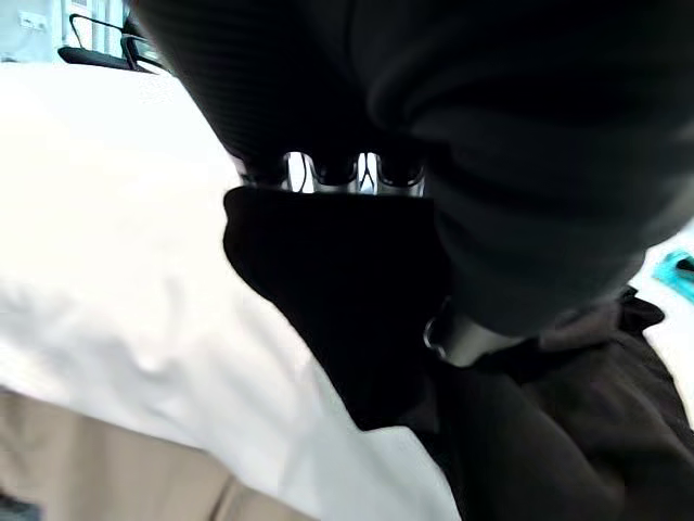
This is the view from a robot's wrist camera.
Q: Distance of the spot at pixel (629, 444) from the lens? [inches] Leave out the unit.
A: 6.0
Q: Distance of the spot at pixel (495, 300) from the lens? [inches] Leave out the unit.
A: 3.0
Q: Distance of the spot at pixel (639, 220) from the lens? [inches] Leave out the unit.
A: 2.0
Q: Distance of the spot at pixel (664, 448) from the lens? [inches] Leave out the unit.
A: 6.0
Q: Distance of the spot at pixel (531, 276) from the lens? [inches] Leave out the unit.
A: 2.6
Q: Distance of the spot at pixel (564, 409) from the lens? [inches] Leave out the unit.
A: 7.1
